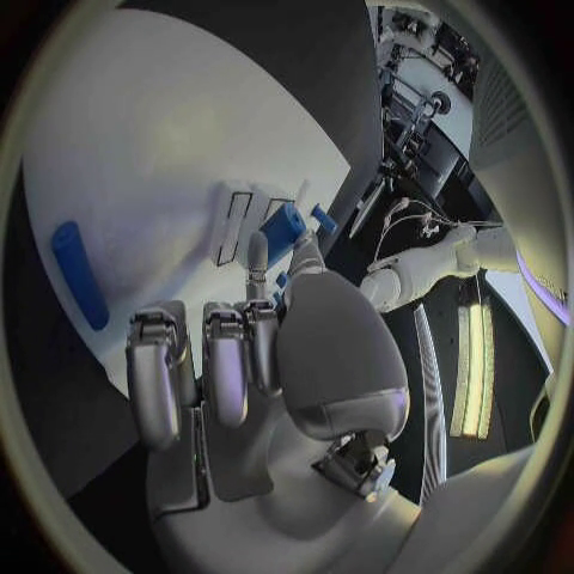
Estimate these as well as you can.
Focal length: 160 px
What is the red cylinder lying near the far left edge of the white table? The cylinder there is blue, not red.
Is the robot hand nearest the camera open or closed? The hand is partly closed, with its fingers curled.
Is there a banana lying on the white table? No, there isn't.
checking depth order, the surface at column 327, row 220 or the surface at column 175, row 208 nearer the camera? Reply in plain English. The closer one is the surface at column 175, row 208.
